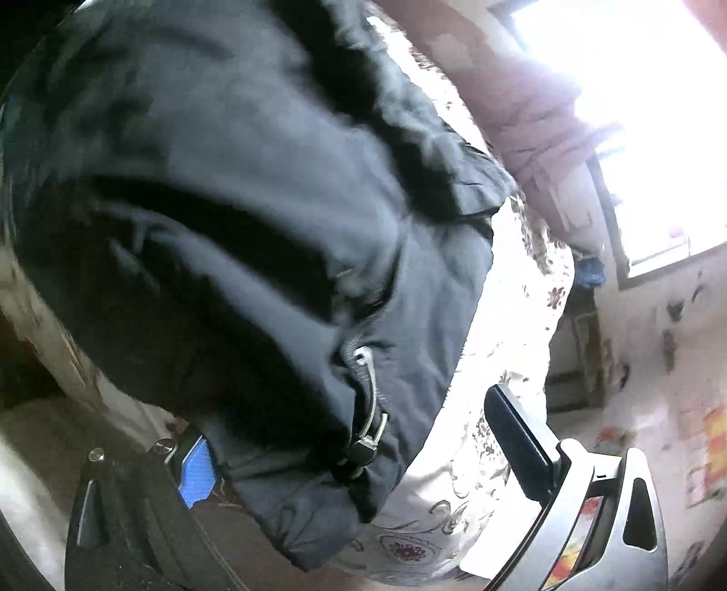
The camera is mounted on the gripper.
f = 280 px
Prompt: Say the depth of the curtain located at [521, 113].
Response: About 90.9 centimeters from the camera.

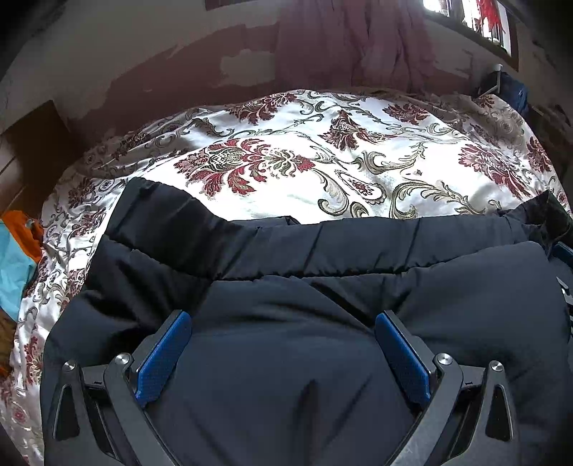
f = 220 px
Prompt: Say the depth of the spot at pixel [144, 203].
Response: About 11.5 centimeters from the camera.

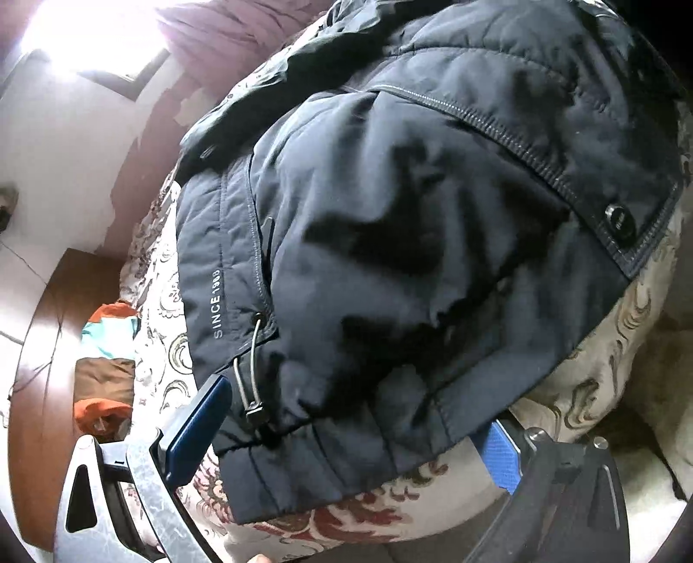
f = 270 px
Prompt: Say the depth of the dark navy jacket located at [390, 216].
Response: About 10.2 centimeters from the camera.

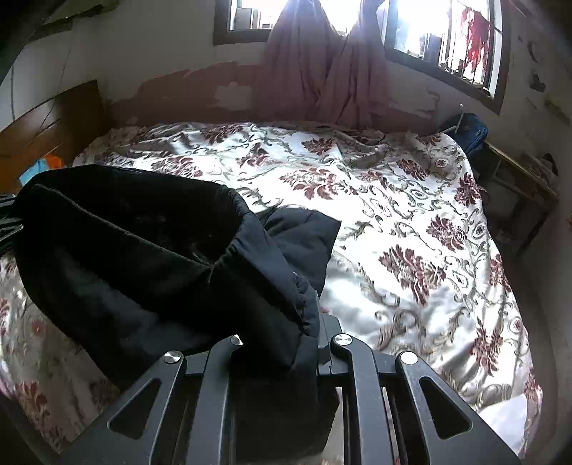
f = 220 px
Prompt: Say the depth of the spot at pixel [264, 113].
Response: About 103.1 centimeters from the camera.

